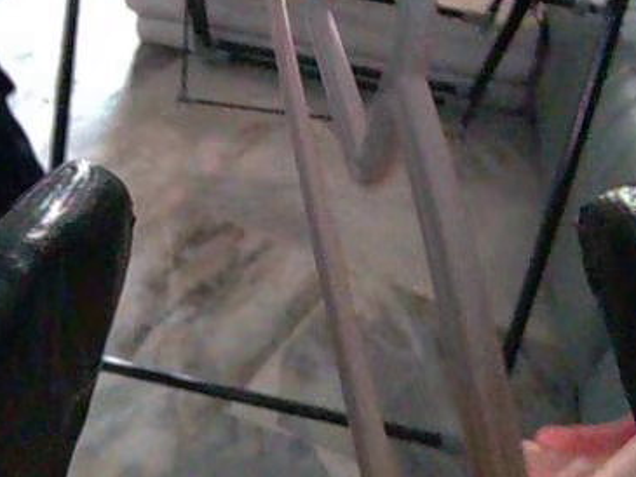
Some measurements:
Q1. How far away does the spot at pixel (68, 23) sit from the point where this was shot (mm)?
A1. 716 mm, roughly.

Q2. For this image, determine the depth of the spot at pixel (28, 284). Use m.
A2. It's roughly 0.07 m from the lens.

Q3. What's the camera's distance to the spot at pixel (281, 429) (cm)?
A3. It's 88 cm away.

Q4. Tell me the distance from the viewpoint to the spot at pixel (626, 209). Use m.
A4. Somewhere near 0.09 m.

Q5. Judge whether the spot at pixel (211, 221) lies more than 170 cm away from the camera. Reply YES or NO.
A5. NO

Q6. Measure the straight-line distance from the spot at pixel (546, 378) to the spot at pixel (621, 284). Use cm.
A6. I get 93 cm.

